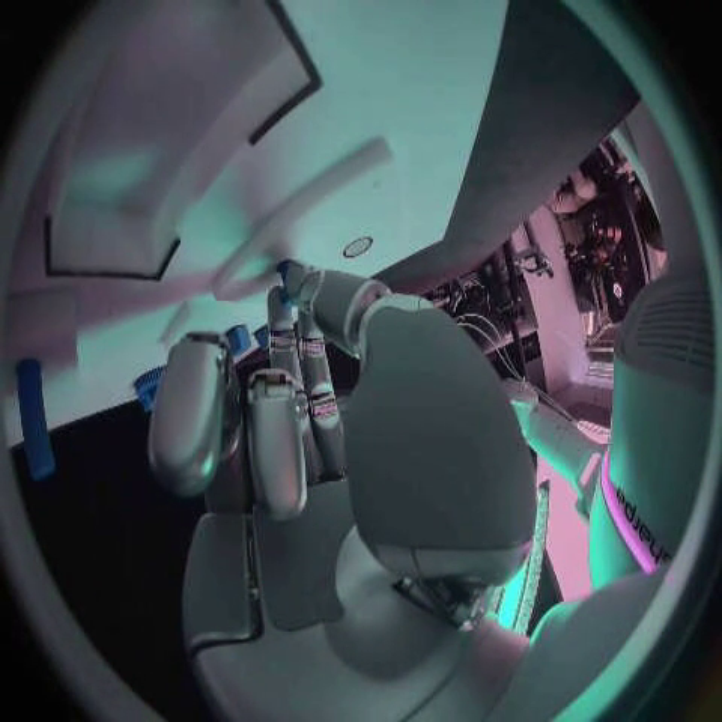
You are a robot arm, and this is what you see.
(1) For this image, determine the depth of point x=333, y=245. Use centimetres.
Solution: The camera is 11.9 centimetres from point x=333, y=245.
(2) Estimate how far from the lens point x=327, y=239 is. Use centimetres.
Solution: Its depth is about 10.9 centimetres.
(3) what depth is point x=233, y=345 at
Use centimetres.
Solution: Depth: 15.4 centimetres.
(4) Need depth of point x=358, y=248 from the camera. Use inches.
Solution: Looks like 5.5 inches.
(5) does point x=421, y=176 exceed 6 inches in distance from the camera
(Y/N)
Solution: N
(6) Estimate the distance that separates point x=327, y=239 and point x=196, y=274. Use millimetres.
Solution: Approximately 73 millimetres.
